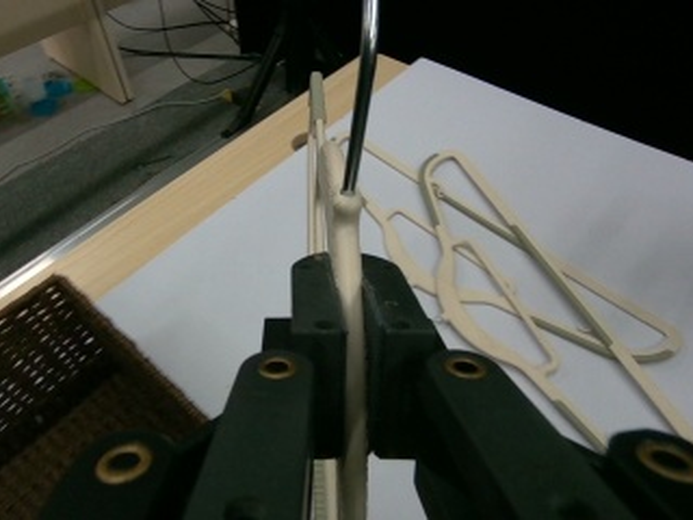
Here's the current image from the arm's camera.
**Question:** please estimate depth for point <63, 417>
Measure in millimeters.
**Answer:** 372 millimeters from the camera.

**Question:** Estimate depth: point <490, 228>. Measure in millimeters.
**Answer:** It's roughly 522 millimeters from the lens.

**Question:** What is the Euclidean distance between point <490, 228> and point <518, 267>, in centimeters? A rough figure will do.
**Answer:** I'd say 5 centimeters.

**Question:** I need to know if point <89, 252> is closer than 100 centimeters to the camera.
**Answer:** Yes

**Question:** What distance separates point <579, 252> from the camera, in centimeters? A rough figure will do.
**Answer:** Close to 51 centimeters.

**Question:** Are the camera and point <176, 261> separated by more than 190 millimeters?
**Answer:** Yes

